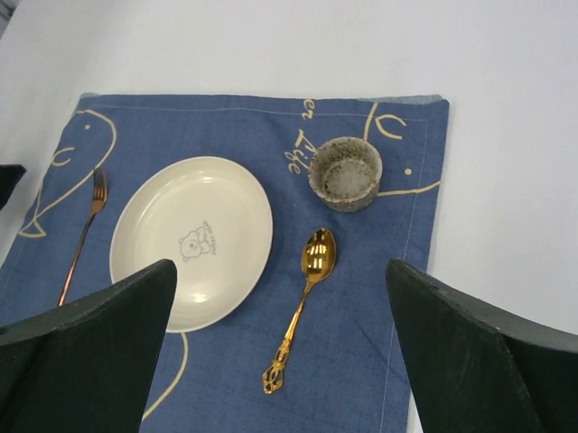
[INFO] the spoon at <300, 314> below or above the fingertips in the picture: below
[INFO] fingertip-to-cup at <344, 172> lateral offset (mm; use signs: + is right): 64
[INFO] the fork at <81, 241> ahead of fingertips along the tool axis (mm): 193
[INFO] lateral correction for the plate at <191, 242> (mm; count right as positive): -108
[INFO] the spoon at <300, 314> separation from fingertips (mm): 209
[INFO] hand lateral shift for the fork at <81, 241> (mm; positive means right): -266
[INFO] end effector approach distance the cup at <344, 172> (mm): 202
